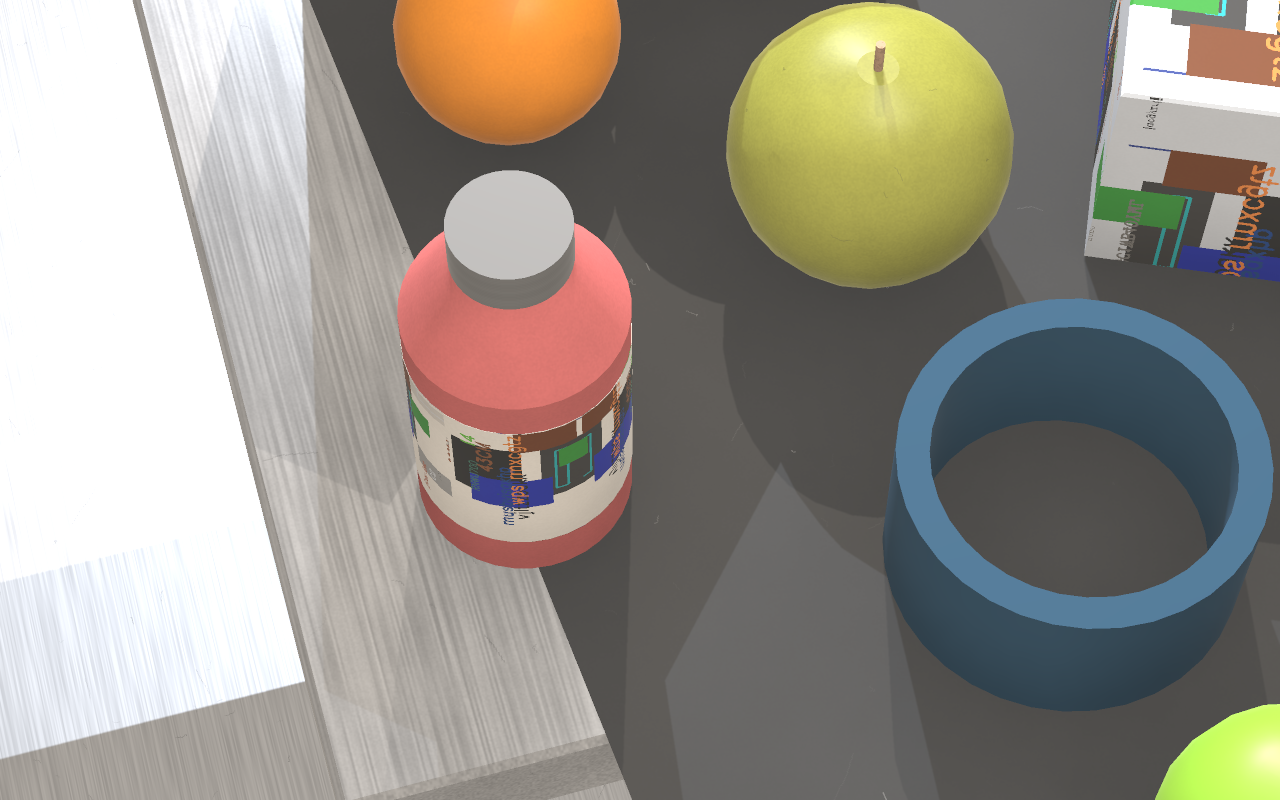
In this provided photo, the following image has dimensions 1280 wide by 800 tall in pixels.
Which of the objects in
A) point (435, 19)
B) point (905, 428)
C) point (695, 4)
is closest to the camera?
point (905, 428)

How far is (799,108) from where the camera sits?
0.799 metres

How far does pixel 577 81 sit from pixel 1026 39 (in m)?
0.139

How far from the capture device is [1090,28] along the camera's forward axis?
89.1 cm

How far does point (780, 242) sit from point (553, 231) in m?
0.116

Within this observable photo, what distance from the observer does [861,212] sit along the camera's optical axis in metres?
0.797

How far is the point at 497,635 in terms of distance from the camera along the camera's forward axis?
79.6 cm

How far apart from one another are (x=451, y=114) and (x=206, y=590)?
838 millimetres

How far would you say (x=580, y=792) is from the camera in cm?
158.4

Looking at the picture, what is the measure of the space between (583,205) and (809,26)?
0.289 feet

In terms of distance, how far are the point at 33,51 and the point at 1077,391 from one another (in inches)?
44.26

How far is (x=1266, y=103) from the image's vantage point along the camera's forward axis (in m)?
0.785

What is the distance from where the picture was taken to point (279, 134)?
0.873 meters

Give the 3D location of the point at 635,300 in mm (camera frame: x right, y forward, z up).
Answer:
(-1, 846, 27)

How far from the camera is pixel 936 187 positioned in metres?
0.796

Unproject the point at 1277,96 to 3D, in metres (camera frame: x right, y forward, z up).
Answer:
(0.161, 0.786, 0.077)

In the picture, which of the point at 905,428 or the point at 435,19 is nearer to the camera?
the point at 905,428

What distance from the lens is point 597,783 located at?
80.4 cm

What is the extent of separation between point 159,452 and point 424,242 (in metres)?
0.854

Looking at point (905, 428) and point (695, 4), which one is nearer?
point (905, 428)

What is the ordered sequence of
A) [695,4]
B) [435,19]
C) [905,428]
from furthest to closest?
1. [695,4]
2. [435,19]
3. [905,428]

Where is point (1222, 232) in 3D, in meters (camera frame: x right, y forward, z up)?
(0.156, 0.832, 0.045)
